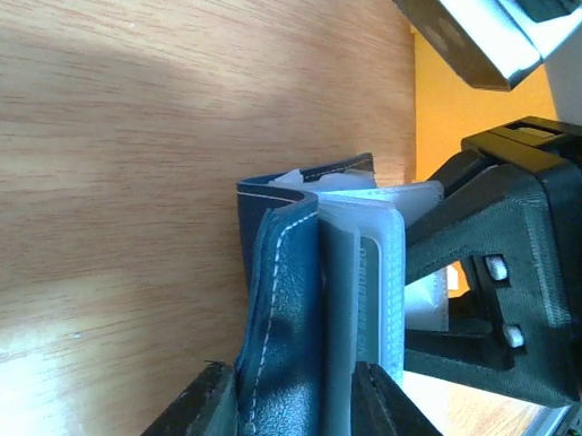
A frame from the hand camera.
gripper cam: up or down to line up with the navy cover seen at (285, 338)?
Up.
